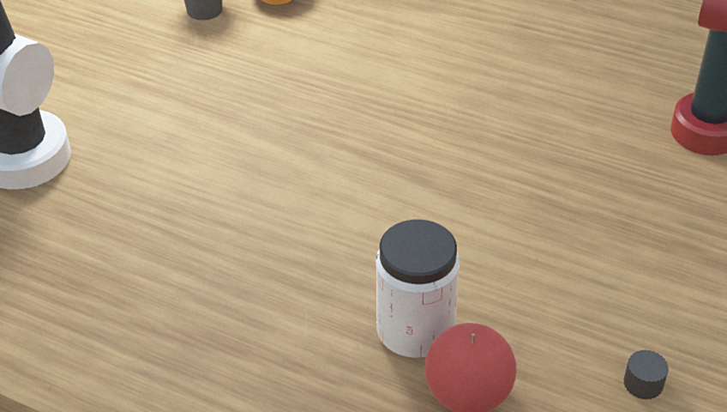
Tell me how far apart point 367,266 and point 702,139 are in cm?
39.9

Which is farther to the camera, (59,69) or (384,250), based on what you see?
(59,69)

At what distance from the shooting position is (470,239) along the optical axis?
3.796 ft

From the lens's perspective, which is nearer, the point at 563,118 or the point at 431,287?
the point at 431,287

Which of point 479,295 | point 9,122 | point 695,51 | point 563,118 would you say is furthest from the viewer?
point 695,51

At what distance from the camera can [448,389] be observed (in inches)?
37.92

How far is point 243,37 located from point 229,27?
3.0cm

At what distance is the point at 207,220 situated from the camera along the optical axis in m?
1.182

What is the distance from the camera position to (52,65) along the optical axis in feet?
3.853

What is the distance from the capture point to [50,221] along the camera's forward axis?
1.184m

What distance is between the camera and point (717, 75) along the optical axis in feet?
3.882

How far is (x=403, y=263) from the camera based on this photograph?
38.40 inches

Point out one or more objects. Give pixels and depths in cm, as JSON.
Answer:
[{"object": "jar", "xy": [416, 286], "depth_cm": 97.9}]

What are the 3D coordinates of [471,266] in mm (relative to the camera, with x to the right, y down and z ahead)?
(109, 61, 1131)

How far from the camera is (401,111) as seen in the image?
1.304 metres

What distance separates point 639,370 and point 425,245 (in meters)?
0.221

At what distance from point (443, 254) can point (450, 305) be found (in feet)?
0.184

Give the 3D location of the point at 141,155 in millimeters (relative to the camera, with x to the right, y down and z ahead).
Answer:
(-247, -56, 1255)
